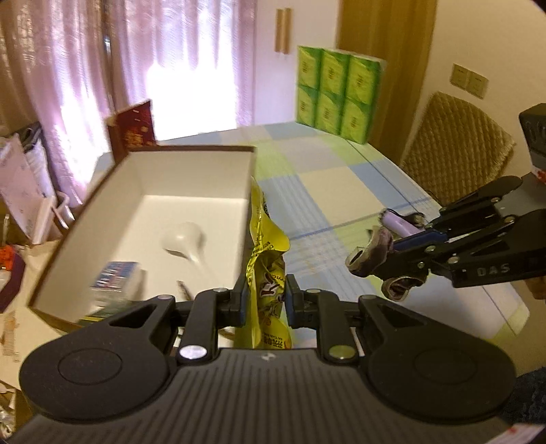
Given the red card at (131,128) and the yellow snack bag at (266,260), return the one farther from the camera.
the red card

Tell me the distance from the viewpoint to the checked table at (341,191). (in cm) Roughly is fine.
around 54 cm

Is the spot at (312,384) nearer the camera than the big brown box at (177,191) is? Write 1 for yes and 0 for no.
1

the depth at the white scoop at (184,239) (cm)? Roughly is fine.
around 40 cm

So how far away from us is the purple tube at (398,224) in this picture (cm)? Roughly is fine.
around 42 cm

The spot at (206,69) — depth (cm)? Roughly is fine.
around 130 cm

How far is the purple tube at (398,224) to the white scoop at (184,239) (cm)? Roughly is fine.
around 37 cm

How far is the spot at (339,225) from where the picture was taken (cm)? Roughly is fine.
around 47 cm

